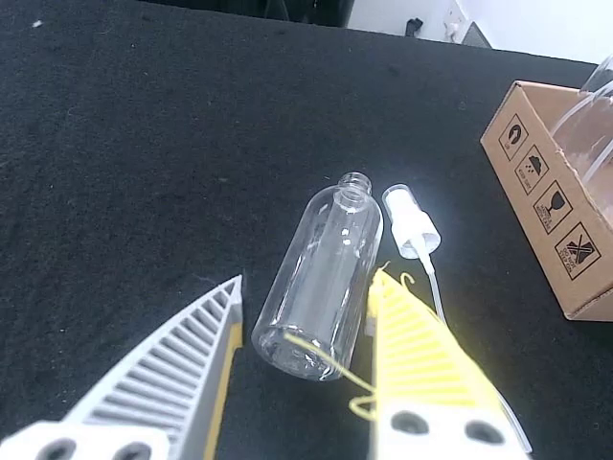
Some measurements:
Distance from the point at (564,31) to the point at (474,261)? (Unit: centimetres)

111.9 cm.

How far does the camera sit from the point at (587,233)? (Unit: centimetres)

23.9 cm.

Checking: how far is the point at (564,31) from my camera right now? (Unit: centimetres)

109.0 cm.

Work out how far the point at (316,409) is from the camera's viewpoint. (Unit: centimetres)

19.5 cm.

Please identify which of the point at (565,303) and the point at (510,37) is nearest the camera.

The point at (565,303).

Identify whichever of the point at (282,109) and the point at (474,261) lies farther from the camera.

The point at (282,109).

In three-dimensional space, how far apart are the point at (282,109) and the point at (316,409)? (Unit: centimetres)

22.7 cm.

